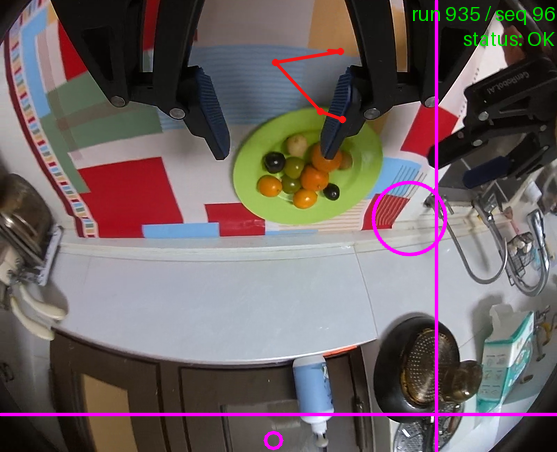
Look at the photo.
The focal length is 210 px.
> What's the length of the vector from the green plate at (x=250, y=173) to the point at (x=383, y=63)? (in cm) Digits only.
24.8
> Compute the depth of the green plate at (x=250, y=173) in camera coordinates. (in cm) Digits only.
28.6
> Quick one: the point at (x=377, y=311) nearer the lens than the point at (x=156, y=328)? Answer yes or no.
no
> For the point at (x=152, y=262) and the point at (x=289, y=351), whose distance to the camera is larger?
point at (x=152, y=262)
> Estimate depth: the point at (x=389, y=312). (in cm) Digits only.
34.0
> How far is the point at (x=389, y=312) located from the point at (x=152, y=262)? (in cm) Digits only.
47.1
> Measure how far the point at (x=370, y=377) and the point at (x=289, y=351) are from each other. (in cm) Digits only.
18.5
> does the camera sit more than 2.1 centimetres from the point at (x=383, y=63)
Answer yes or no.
yes
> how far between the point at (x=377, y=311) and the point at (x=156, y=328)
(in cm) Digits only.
40.1
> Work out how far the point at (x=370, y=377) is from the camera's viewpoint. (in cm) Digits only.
29.2
